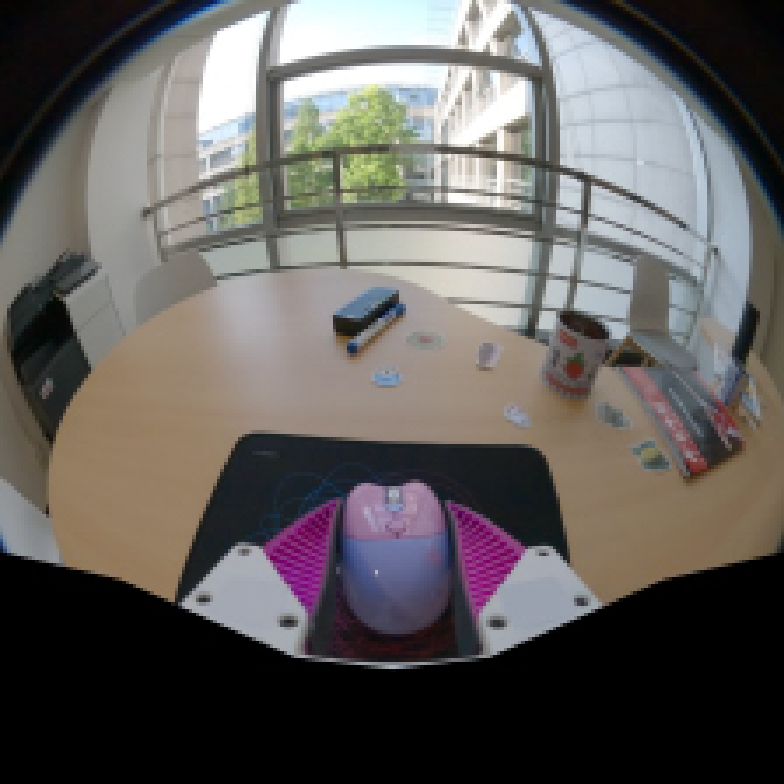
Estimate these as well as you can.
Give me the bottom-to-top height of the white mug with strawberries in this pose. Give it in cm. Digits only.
8.3

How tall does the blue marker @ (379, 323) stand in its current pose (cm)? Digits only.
1.9

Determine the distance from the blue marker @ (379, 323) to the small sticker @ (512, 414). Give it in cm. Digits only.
22.8

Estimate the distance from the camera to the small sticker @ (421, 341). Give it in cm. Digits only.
42.7

